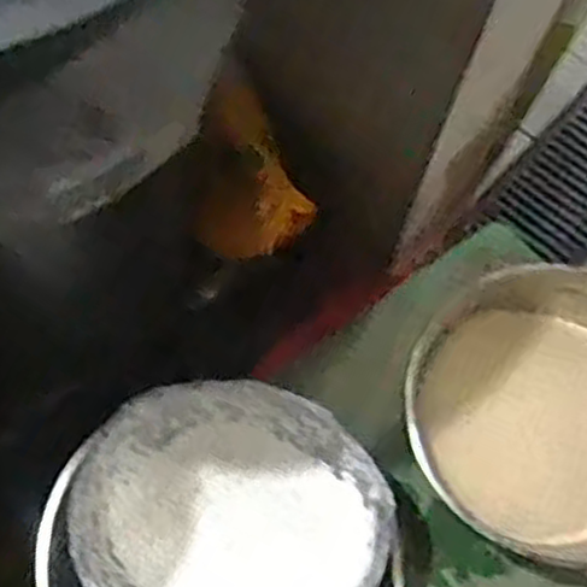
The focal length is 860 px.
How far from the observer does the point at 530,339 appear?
0.93 meters

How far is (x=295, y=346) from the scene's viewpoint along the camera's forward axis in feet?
3.57

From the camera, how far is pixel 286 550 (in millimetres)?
775

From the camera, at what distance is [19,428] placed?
37.52 inches

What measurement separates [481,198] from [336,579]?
114.6 centimetres

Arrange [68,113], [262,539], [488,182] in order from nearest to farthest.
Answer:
[68,113], [262,539], [488,182]

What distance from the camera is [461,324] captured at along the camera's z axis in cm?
92.5

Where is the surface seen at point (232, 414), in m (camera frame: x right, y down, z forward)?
(-0.061, 0.116, 0.833)

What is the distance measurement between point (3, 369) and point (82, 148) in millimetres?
582

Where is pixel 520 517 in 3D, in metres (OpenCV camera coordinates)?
(0.217, 0.218, 0.875)

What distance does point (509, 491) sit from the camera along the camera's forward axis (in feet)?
2.91

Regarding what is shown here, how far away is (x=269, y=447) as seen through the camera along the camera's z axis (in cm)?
83.7

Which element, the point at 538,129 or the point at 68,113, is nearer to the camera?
the point at 68,113

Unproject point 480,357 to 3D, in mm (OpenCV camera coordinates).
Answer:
(189, 66, 921)

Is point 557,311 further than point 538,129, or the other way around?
point 538,129

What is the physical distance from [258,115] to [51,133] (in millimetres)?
407

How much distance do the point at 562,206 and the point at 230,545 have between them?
48.07 inches

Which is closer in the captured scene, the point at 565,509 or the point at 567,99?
the point at 565,509

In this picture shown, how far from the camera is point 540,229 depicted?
5.800ft

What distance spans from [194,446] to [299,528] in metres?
0.13

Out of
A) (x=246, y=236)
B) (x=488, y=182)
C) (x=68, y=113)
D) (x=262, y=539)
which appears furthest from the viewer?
(x=488, y=182)

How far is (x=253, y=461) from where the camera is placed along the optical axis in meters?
0.84

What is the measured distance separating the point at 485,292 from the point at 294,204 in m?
0.23
